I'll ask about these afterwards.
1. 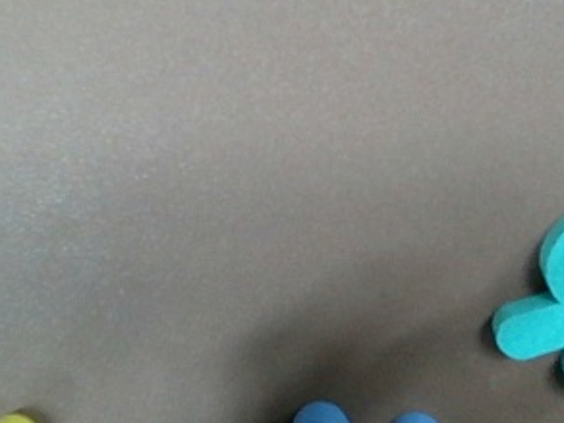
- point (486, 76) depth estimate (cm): 13.5
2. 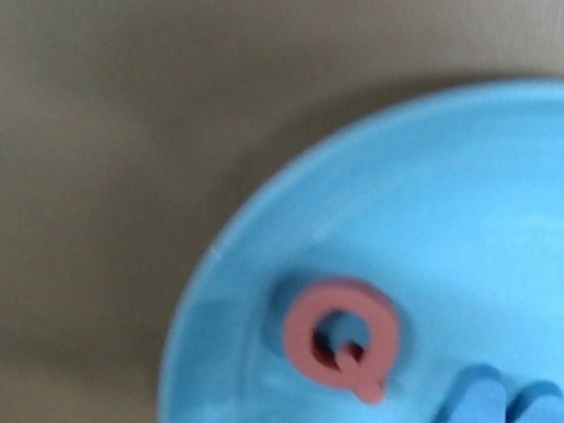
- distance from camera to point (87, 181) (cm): 19.9
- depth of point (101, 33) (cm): 18.6
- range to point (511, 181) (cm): 17.5
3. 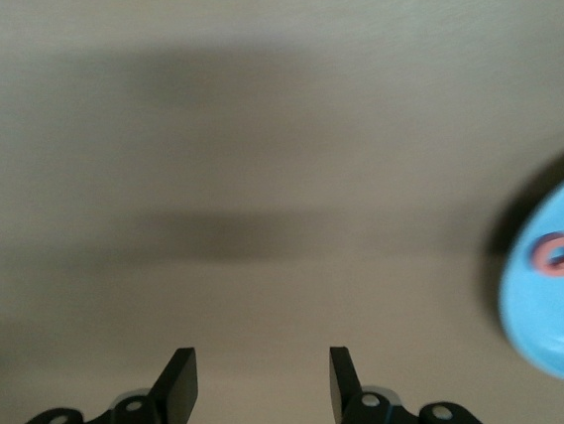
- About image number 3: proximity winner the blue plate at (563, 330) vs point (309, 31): point (309, 31)
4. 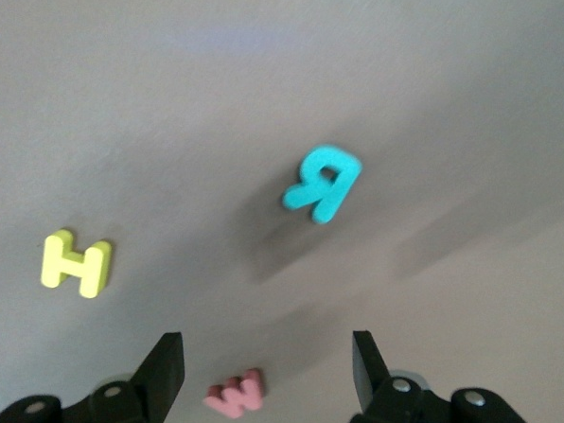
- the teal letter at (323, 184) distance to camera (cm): 17.2
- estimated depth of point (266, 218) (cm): 18.7
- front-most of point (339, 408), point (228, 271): point (228, 271)
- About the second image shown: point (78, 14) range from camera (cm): 18.5
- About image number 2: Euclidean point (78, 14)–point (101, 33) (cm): 0.7
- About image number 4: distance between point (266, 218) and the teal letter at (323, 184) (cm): 3.5
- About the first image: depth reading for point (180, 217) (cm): 15.1
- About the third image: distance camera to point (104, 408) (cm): 35.5
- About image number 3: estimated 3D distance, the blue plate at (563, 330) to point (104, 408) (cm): 39.9
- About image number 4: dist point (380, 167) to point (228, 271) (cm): 9.6
